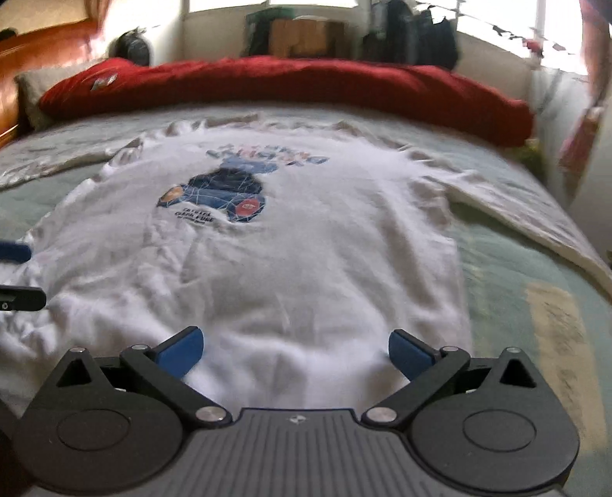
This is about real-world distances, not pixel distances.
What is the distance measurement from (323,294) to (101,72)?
1.342m

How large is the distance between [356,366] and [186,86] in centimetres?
81.1

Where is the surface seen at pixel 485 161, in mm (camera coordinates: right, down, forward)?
(344, -171, 460)

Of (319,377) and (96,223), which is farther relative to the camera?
(96,223)

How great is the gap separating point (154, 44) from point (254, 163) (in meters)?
2.338

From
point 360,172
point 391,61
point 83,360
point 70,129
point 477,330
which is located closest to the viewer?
point 83,360

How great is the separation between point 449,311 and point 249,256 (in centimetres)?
13.7

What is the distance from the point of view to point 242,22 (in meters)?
1.845

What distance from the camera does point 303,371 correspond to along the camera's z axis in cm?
13.4

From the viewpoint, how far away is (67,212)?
226mm

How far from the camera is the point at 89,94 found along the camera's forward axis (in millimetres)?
711

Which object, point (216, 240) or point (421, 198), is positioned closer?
point (216, 240)

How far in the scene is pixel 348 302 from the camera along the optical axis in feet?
0.558

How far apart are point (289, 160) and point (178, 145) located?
174 mm

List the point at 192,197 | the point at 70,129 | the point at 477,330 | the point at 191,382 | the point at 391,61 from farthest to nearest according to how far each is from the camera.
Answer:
the point at 391,61 > the point at 70,129 > the point at 192,197 > the point at 477,330 > the point at 191,382

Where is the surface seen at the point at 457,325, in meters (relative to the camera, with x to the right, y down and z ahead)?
(0.095, 0.046, 0.158)

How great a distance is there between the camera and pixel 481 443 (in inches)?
1.53

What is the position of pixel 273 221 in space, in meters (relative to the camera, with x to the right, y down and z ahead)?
(-0.025, -0.021, 0.223)

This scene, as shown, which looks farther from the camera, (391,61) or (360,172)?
(391,61)

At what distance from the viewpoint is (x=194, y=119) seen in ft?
1.732

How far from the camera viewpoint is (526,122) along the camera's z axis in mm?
570

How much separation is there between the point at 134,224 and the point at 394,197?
23.6cm

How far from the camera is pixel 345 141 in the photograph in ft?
1.311
